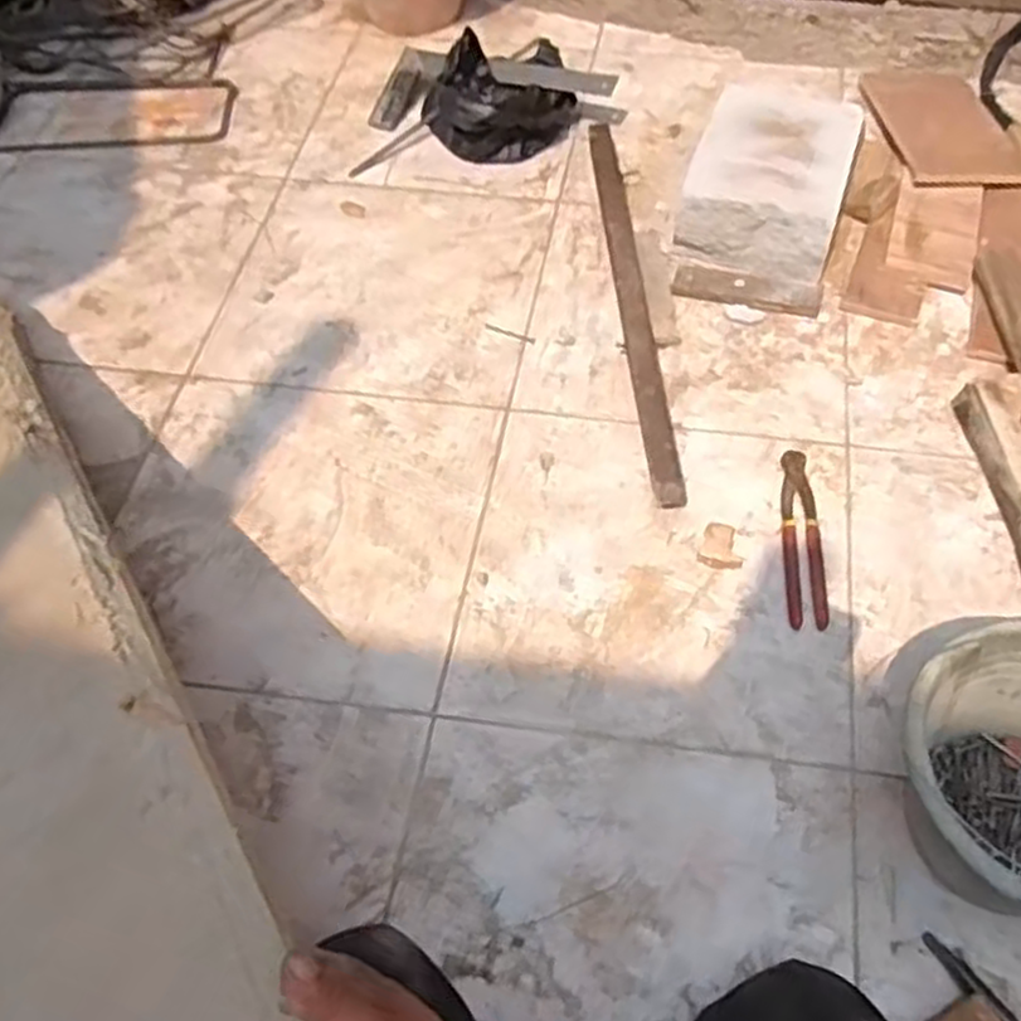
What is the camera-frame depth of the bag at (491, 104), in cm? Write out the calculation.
Edges: (444, 59), (566, 137)
True size across the line of sight ≈ 21.2 cm
Size in pixels = √((566 − 444)² + (137 − 59)²) = 145 px
Focal length ≈ 920 px
Depth = focal length × true size / size in pixels = 920 × 21.2 / 145 = 134.5 cm
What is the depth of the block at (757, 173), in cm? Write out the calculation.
Edges: (789, 89), (739, 273)
True size across the line of sight ≈ 25.4 cm
Size in pixels = √((789 − 739)² + (273 − 89)²) = 191 px
Depth = focal length × true size / size in pixels = 920 × 25.4 / 191 = 122.3 cm
